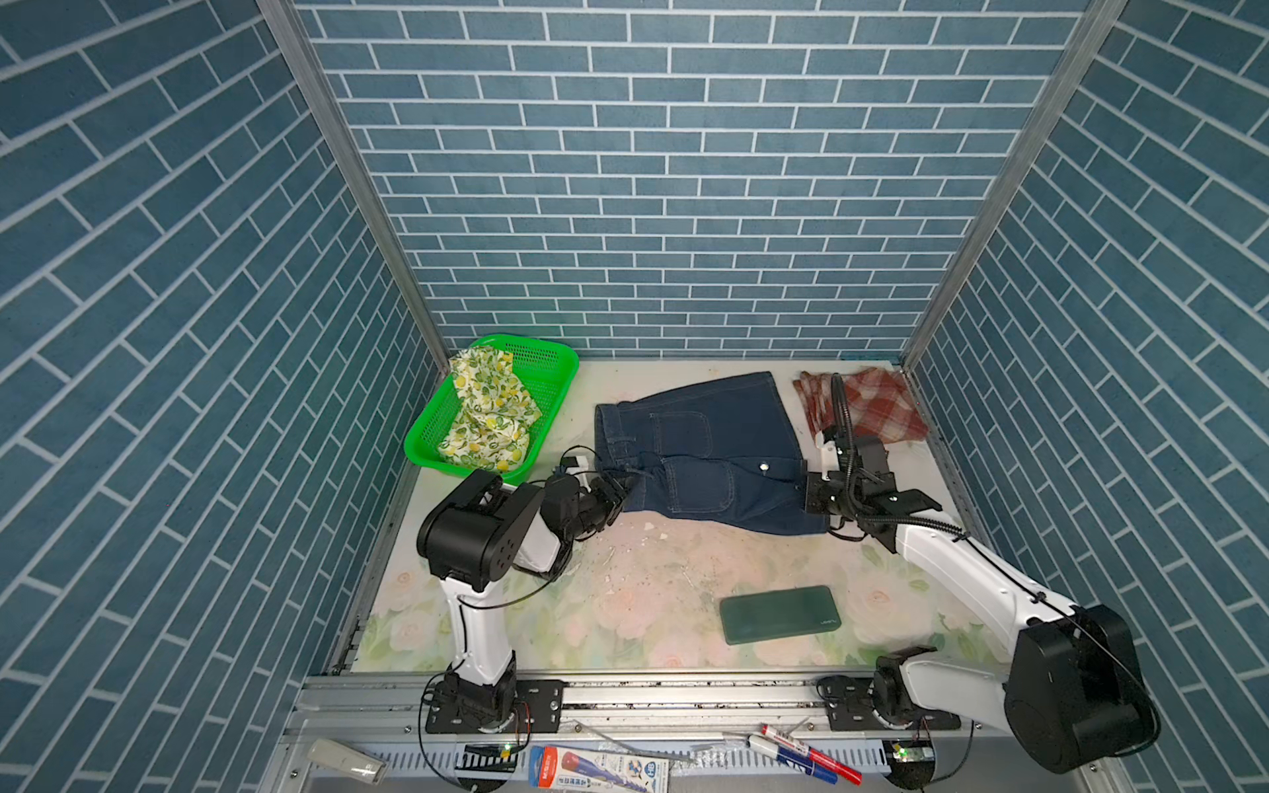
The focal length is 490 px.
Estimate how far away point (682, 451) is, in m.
1.054
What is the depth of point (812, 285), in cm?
111.4
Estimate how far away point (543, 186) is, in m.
0.932
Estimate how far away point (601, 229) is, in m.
1.001
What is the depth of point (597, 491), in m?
0.884
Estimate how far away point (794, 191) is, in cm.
94.1
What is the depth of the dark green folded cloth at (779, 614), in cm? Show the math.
Real size ~ 20.5 cm
Endpoints: (720, 622), (838, 605)
Apparent size = sqrt((838 - 720)**2 + (622 - 605)**2) = 119 px
Depth = focal length * real size / apparent size = 490 * 20.5 / 119 = 84.4 cm
